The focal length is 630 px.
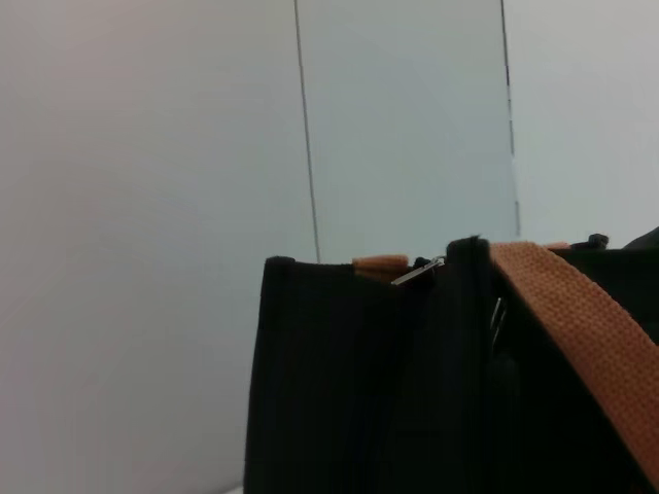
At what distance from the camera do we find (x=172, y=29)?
1.552 feet

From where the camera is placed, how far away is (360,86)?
635 mm

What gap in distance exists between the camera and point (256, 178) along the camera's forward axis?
0.537 meters

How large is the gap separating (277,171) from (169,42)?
0.460 feet

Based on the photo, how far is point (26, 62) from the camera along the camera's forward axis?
396 millimetres

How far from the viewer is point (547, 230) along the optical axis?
0.836 metres

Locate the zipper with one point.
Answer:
[417,273]

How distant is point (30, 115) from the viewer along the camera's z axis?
0.399 m

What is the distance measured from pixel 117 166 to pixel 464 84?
481 mm

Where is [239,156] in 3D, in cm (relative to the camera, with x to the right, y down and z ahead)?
(-6.9, -7.8, 52.2)

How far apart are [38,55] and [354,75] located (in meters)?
0.315

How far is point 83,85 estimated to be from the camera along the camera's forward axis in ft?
1.388

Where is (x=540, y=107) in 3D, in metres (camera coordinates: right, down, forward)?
(0.283, -0.186, 0.822)

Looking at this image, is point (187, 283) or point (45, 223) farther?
point (187, 283)

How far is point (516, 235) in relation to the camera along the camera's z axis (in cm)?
86.4

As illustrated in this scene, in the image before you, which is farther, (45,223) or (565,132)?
(565,132)

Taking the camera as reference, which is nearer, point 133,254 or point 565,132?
point 133,254

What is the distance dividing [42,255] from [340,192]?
0.294m
